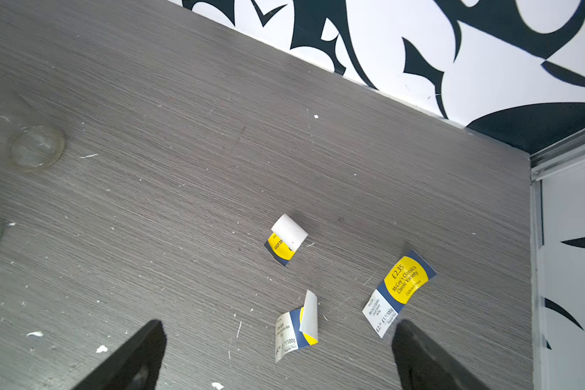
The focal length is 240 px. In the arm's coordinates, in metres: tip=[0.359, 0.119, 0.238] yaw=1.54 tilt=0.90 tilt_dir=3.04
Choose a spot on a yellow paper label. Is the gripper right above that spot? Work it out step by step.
Yellow paper label: pixel (406, 276)
Going straight down, the gripper lands at: (267, 318)
Offset right in the image ≈ 0.190 m
Offset up in the image ≈ 0.051 m
Image right, in the arm's axes = (cos(yaw), sin(yaw)) = (cos(1.54), sin(1.54)) = (0.031, 1.000)
Image up, in the arm's axes = (-sin(yaw), cos(yaw)) = (-1.000, 0.031)
Move = offset right · image right + offset up · image up = 0.190 · (0.031, 1.000) + 0.051 · (-1.000, 0.031) = (-0.045, 0.192) m
Goal = tip + move = (0.359, 0.119) + (-0.045, 0.192) = (0.314, 0.311) m
Distance to move = √((-0.045)² + 0.192²) = 0.197 m
Lined up (within 0.02 m)? 0.197 ≥ 0.02, so no
